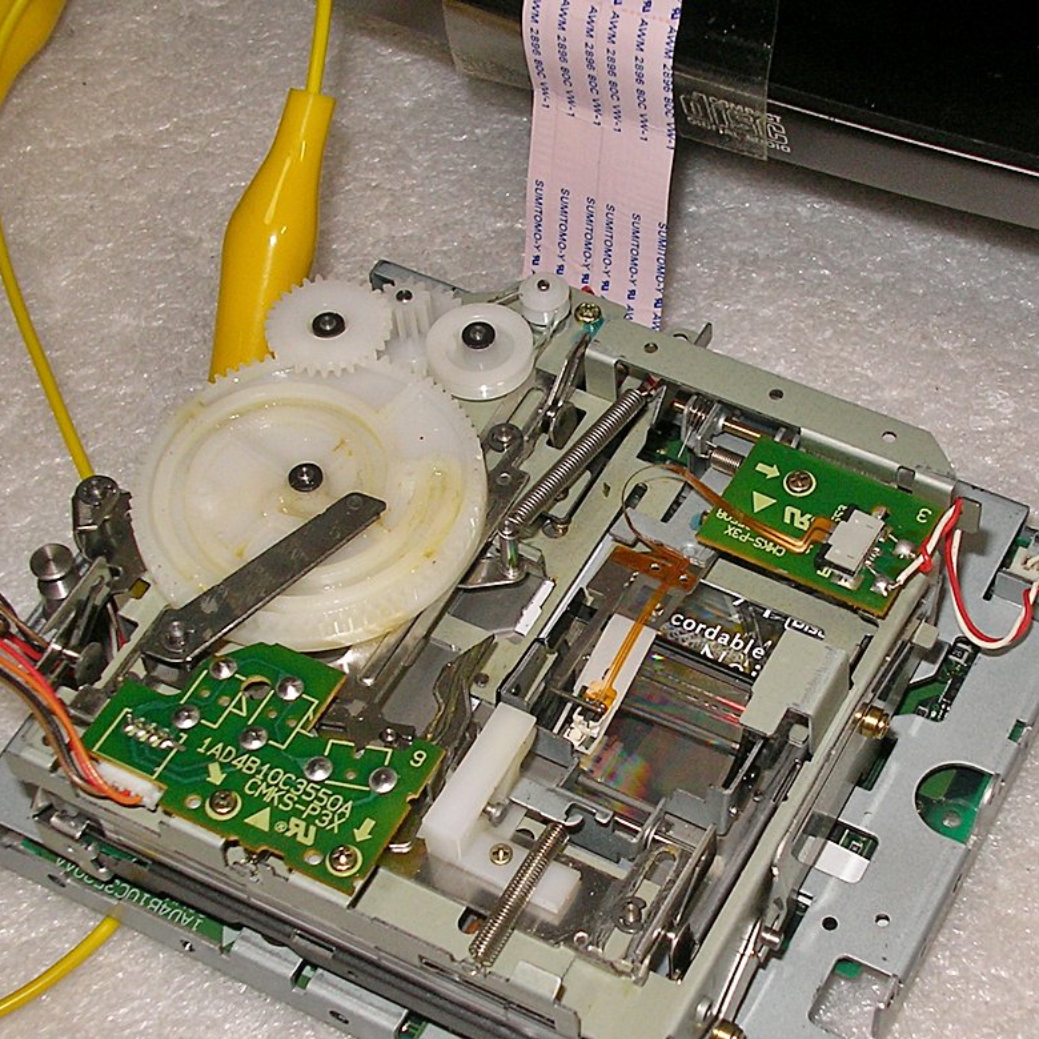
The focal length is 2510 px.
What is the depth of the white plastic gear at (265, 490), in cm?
34.1
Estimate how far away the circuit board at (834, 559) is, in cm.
33.8
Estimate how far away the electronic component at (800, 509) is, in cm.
33.8
